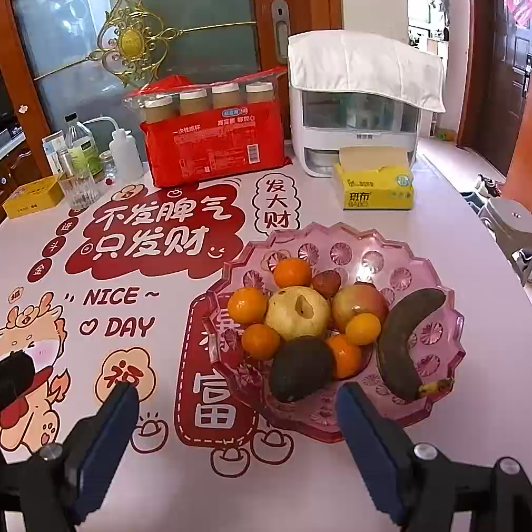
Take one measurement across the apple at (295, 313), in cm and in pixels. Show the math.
Real size ≈ 6.8 cm
Opposite edges: (266, 313), (329, 313)
Size in the image = 329 − 266 = 63 px
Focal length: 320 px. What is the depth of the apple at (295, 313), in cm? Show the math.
Distance = focal length × real size ÷ size in the image = 320 × 6.8 ÷ 63 = 34.5 cm
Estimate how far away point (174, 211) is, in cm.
58.5
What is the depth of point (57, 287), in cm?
48.9
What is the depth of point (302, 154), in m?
0.571
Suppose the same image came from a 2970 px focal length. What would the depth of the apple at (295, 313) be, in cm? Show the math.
Distance = focal length × real size ÷ size in the image = 2970 × 6.8 ÷ 63 = 320.6 cm
